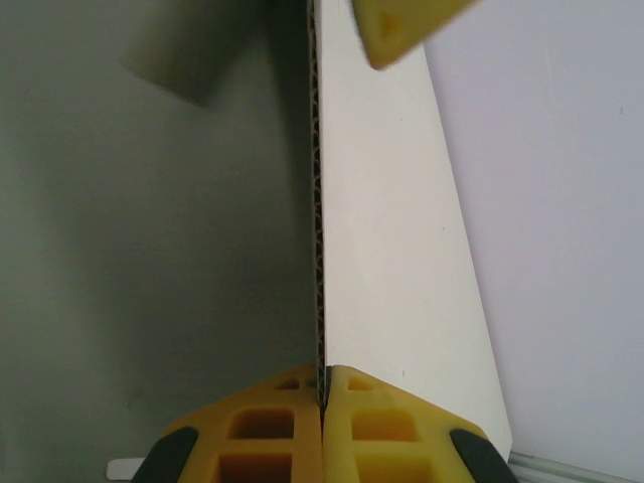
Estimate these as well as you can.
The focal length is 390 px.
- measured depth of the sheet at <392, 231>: 35.6 cm
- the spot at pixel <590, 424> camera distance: 54.9 cm
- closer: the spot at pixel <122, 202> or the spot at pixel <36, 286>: the spot at pixel <36, 286>
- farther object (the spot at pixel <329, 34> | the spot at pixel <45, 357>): the spot at pixel <329, 34>
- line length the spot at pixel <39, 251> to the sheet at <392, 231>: 27.2 cm
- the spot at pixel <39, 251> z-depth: 14.0 cm
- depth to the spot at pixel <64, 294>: 14.6 cm
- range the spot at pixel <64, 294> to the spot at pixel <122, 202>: 4.3 cm
